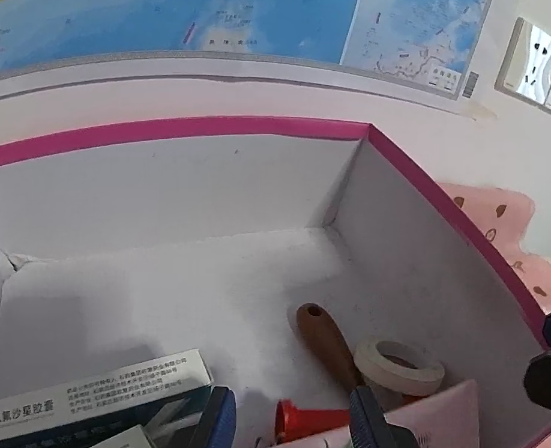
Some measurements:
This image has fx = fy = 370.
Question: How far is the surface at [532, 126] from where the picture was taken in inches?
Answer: 13.7 in

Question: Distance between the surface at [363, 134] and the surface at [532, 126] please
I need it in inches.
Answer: 9.8 in

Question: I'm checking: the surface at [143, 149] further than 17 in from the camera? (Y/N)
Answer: N

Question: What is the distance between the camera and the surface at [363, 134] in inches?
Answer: 10.6 in

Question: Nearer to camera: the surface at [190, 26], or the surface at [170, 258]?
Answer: The surface at [190, 26]

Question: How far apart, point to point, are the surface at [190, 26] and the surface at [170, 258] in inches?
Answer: 6.6 in

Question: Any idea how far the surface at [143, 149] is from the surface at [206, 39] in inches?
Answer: 3.4 in

